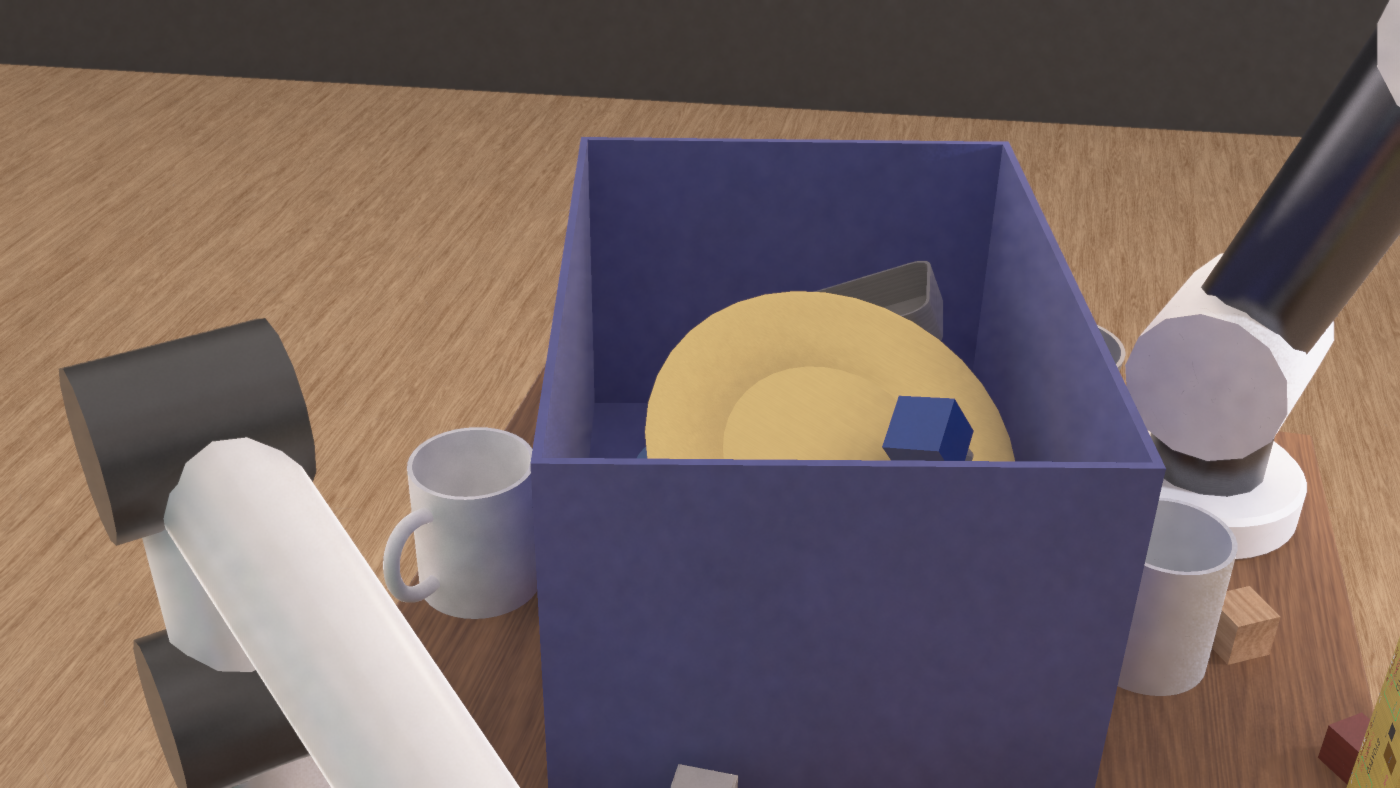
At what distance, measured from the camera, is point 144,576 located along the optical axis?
6.244ft

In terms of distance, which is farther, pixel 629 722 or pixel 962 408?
pixel 962 408

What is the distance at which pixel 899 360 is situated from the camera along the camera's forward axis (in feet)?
3.03

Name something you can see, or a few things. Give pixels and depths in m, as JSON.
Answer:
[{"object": "block", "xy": [927, 430], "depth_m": 0.839}]

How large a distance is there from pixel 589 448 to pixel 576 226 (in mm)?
214

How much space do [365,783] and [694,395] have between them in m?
0.40

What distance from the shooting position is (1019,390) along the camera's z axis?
97.6 cm

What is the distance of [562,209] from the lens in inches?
112.73

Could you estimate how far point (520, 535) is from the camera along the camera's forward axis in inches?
36.03

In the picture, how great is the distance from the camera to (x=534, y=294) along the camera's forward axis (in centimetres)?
256.8

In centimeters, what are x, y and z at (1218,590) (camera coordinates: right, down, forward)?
(29.8, 11.3, 84.8)

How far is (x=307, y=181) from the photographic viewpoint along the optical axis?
295.6 centimetres

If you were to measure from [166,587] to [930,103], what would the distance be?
2.89 meters

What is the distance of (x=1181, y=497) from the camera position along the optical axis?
3.262ft

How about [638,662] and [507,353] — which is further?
[507,353]

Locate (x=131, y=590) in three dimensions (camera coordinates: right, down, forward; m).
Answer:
(-0.724, 0.250, 1.879)

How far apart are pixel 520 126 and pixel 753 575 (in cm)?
261.3

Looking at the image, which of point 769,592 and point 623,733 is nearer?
point 769,592
